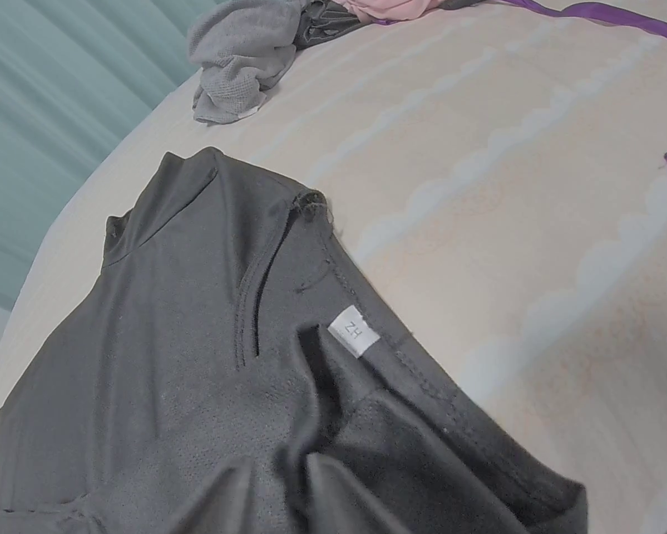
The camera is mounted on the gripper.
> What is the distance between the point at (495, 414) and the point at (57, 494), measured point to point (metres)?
About 0.299 m.
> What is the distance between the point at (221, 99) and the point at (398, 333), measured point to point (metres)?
About 0.328 m.
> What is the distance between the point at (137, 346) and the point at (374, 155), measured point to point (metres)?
About 0.203 m.
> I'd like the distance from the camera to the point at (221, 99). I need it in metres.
About 0.299 m.
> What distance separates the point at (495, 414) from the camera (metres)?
About 0.081 m.
